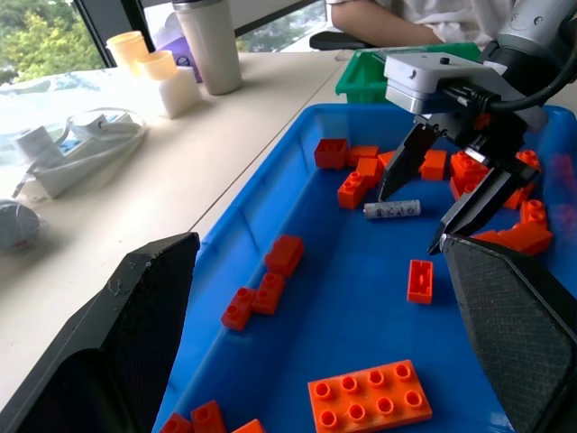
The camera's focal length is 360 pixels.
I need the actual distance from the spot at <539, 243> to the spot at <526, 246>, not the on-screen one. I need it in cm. 1.0
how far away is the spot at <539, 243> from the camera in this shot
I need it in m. 0.231
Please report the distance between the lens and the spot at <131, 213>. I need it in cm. 37.1
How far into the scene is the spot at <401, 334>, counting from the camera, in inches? 8.5
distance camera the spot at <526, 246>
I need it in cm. 23.0
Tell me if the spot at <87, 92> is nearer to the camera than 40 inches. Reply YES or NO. YES
